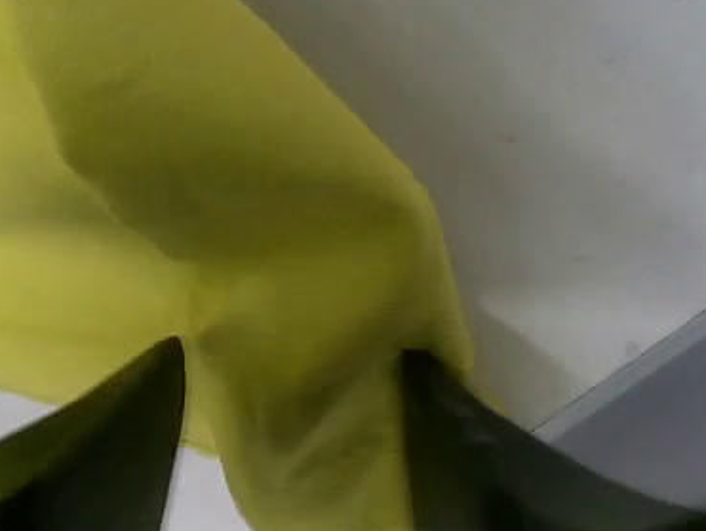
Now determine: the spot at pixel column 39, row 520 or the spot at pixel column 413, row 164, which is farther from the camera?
The spot at pixel column 413, row 164
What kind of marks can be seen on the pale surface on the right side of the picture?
small faint dark specks
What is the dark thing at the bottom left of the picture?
It looks like one of the gripper's own fingers.
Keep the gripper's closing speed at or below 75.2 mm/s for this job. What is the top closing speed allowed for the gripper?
75.2 mm/s
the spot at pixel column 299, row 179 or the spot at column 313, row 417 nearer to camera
The spot at pixel column 299, row 179
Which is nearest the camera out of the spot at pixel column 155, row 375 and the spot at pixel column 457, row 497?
The spot at pixel column 457, row 497
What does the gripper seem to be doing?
handling a piece of fabric
